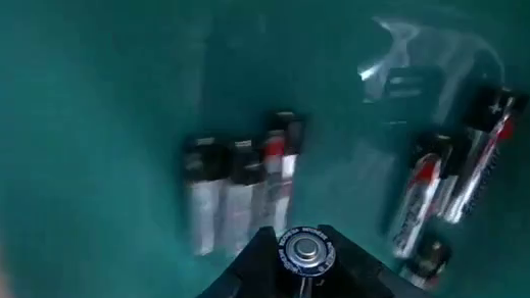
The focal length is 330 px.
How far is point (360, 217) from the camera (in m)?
0.14
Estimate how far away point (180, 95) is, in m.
0.12
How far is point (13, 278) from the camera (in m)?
0.17
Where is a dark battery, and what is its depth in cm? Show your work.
Pixel: (424, 268)
Endpoints: (414, 255), (442, 271)
Apparent span = sqrt((442 - 414)^2 + (271 - 255)^2) = 32 px
Physical span: about 1.4 cm
Depth = focal length * physical span / apparent span = 330 * 1.4 / 32 = 14.4 cm
